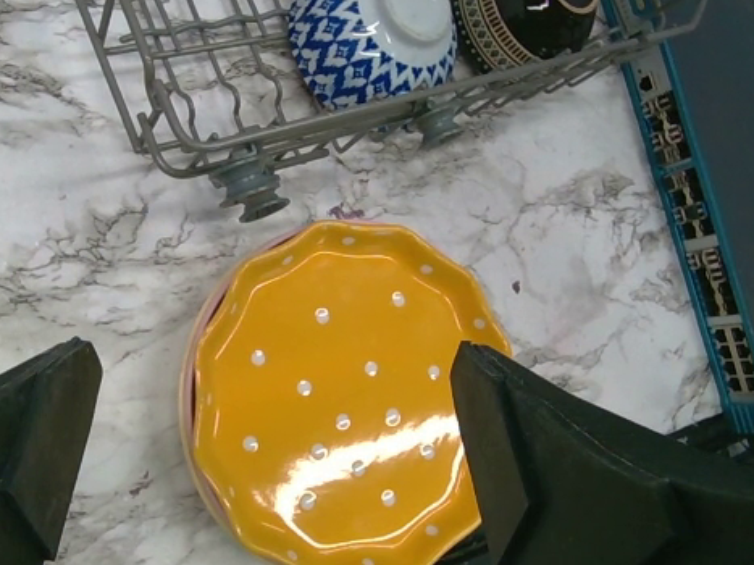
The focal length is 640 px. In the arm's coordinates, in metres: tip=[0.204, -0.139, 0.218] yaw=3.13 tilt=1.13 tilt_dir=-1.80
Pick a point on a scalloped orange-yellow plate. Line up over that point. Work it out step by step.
Scalloped orange-yellow plate: pixel (331, 457)
Where the gripper would land: (126, 388)
Gap right in the picture ~ 0.106 m
Gap up in the picture ~ -0.037 m
Picture right, in the arm's axes = (cos(yaw), sin(yaw)) = (cos(3.13), sin(3.13)) = (-1.000, 0.012)
Picture up, in the arm's axes = (-sin(yaw), cos(yaw)) = (-0.012, -1.000)
Move = gap right * picture right + gap up * picture up = 0.106 * (-1.000, 0.012) + (-0.037) * (-0.012, -1.000) = (-0.106, 0.038) m
Goal = tip + move = (0.204, -0.139) + (-0.106, 0.038) = (0.098, -0.101) m
Length of the move = sqrt((-0.106)**2 + 0.038**2) = 0.113 m
Lined up already (within 0.02 m)? 0.113 >= 0.02, so no
